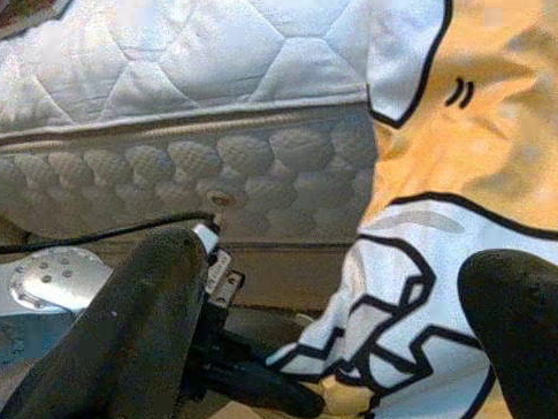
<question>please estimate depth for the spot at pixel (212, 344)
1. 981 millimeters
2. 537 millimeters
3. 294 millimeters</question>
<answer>3</answer>
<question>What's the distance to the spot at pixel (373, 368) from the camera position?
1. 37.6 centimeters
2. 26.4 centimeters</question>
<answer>2</answer>
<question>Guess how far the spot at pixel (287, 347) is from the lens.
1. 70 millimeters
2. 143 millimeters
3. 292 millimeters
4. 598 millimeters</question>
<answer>3</answer>
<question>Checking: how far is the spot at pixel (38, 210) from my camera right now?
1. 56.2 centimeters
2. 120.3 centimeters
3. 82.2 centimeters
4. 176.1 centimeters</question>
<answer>3</answer>
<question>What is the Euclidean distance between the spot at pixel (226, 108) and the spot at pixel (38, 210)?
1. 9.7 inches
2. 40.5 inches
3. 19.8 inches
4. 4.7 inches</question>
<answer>3</answer>
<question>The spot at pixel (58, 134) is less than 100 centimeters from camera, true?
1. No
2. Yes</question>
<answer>2</answer>
